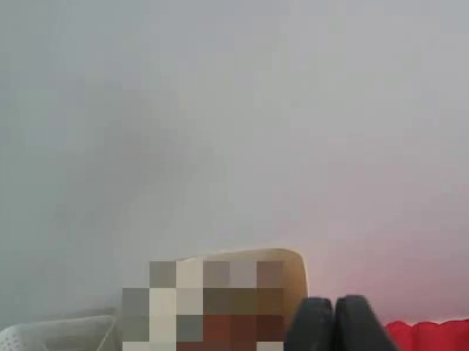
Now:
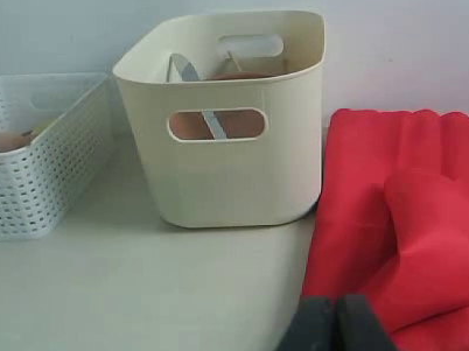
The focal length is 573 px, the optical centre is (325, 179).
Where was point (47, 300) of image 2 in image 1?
out of view
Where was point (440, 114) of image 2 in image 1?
[410, 325]
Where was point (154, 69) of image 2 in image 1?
[161, 322]
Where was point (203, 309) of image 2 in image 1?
out of view
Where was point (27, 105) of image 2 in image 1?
[40, 348]
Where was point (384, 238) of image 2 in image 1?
out of view
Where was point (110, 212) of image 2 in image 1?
out of view
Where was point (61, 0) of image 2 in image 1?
[75, 255]
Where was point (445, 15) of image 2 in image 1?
[405, 243]
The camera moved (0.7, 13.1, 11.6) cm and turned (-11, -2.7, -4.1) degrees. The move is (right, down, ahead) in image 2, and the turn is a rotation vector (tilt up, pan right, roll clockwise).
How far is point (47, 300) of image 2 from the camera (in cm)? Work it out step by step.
Match in image 1: out of view, so can't triangulate
Depth: about 44.4 cm
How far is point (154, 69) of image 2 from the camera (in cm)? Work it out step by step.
Match in image 1: (161, 322)
Lens distortion: small
With the camera's turn undone = (161, 322) rotated by (11, 2.7, 4.1) degrees = (188, 198)
Parallax in y = 198 - 69 = 129 px
Pixels from centre = 198 - 179 = 19 px
Depth = (focal length * move down - pixels from centre * move ahead) / parallax = (573 * 13.1 - 19 * 11.6) / 129 = (7506.3 - 220.4) / 129 = 7285.9 / 129 = 56.5 cm
